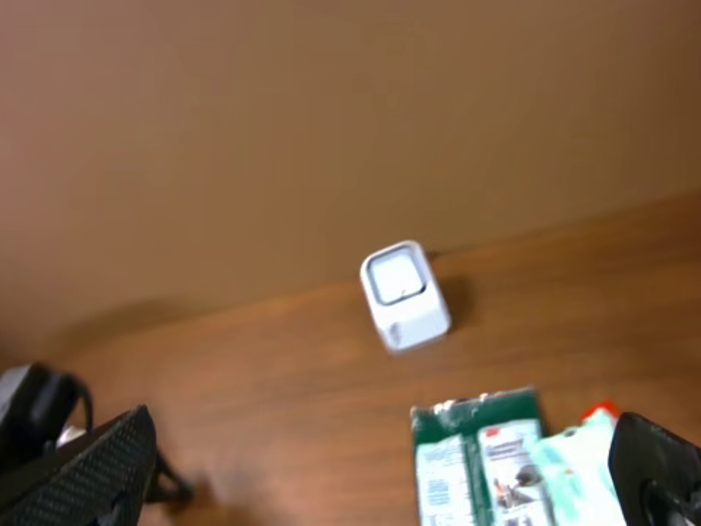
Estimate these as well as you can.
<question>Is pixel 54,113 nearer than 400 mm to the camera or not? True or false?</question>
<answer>False</answer>
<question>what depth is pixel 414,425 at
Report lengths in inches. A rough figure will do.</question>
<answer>21 in</answer>
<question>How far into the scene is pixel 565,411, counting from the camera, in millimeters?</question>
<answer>476 mm</answer>
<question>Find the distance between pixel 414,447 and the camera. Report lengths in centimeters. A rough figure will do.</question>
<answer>52 cm</answer>
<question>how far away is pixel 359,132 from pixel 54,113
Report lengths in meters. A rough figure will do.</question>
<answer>0.42 m</answer>
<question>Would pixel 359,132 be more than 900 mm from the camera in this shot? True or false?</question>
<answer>False</answer>
